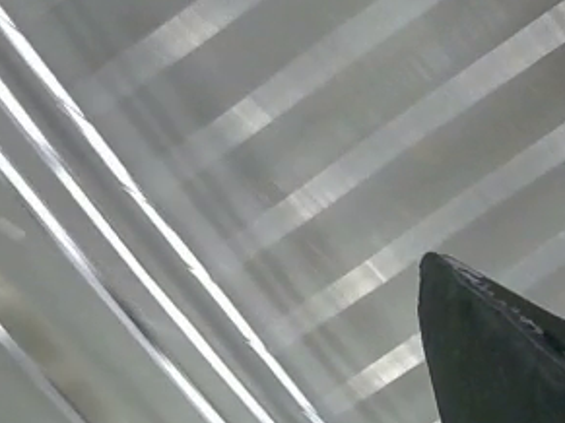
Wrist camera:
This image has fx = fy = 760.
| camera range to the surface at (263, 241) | 9.7 inches. |
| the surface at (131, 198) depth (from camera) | 9.2 inches. |
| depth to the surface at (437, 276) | 5.7 inches. |
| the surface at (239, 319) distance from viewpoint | 10.0 inches. |
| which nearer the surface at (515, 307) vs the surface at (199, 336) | The surface at (515, 307). |
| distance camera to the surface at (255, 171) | 9.4 inches. |
